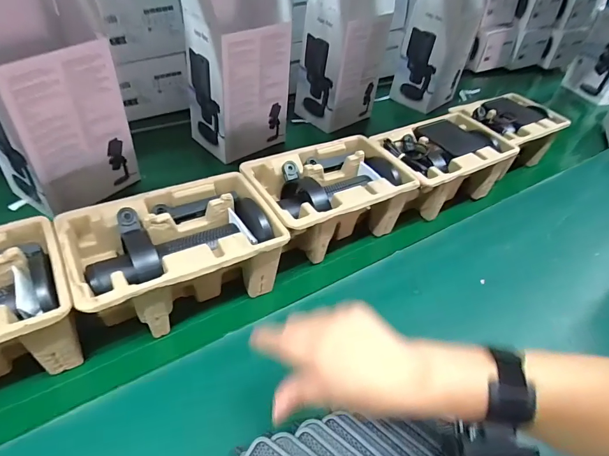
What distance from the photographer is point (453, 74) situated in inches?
39.83

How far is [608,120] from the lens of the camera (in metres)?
1.100

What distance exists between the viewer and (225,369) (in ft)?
1.461

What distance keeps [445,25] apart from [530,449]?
0.880 metres

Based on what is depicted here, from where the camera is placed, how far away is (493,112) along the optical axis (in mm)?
789

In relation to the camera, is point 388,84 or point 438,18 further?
point 388,84

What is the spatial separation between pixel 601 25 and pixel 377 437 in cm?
146.0

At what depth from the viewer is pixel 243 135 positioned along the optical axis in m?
0.734

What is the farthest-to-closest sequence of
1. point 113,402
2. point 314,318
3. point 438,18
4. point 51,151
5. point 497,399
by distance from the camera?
point 438,18, point 51,151, point 113,402, point 314,318, point 497,399

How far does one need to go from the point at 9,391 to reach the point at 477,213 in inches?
27.72

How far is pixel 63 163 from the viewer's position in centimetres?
53.9

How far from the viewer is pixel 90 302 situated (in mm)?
364

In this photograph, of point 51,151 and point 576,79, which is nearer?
point 51,151

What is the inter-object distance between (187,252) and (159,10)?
0.522m

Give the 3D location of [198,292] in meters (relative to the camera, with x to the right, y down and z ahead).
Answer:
(-0.132, 0.081, 0.490)

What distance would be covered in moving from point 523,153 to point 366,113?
0.366m

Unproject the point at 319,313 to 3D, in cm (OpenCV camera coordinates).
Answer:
(1.4, 8.0, 36.3)

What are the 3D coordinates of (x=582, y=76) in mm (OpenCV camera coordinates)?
(939, -511, 1308)

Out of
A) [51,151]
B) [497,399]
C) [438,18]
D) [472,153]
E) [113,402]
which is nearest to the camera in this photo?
[497,399]

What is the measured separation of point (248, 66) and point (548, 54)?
1.296m

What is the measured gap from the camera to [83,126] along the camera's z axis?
1.786ft

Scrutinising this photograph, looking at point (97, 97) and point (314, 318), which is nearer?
point (314, 318)

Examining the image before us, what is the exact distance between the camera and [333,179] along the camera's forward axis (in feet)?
1.992
